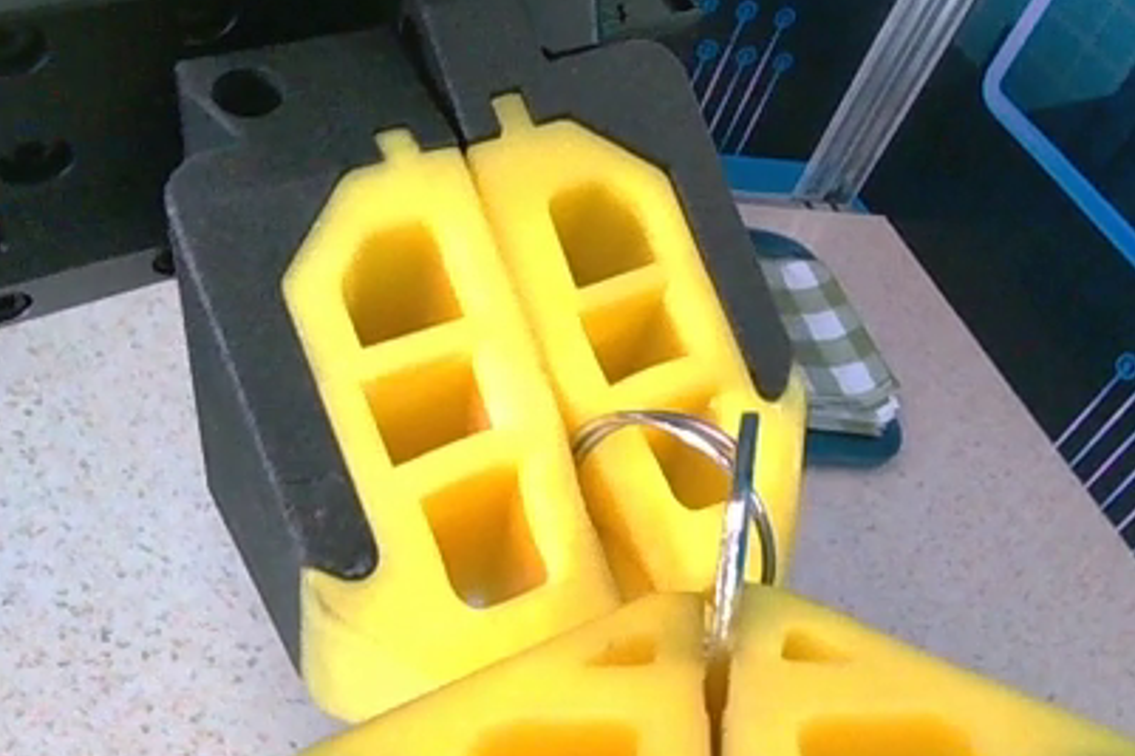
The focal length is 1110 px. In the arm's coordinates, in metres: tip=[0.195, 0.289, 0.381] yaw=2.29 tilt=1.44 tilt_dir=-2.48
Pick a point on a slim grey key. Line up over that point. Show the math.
Slim grey key: pixel (737, 525)
Going straight down, the gripper lands at: (714, 649)
Error right in the image ≈ -0.004 m
Error up in the image ≈ 0.002 m
Image right, in the arm's axes = (cos(yaw), sin(yaw)) = (cos(2.29), sin(2.29)) = (-0.659, 0.752)
Image up, in the arm's axes = (-sin(yaw), cos(yaw)) = (-0.752, -0.659)
Move = error right · image right + error up · image up = -0.004 · (-0.659, 0.752) + 0.002 · (-0.752, -0.659) = (0.001, -0.004) m
Goal = tip + move = (0.195, 0.289) + (0.001, -0.004) = (0.196, 0.285) m
Distance to move = √(0.001² + (-0.004)²) = 0.004 m
Lined up before the move (within 0.02 m)? 0.004 < 0.02, so yes
